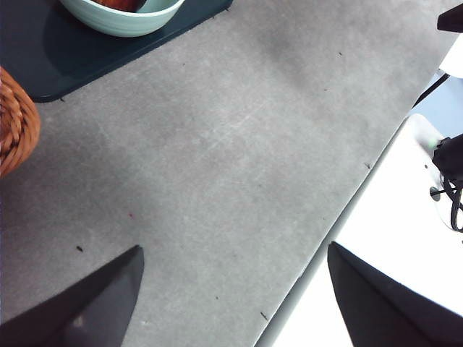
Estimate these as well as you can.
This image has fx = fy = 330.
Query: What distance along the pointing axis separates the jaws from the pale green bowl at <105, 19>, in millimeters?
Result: approximately 178 mm
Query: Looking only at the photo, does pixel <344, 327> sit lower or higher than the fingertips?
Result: lower
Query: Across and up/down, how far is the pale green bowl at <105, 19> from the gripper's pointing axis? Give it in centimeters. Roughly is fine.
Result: 10 cm to the left, 9 cm up
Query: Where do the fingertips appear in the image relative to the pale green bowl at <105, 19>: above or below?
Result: below
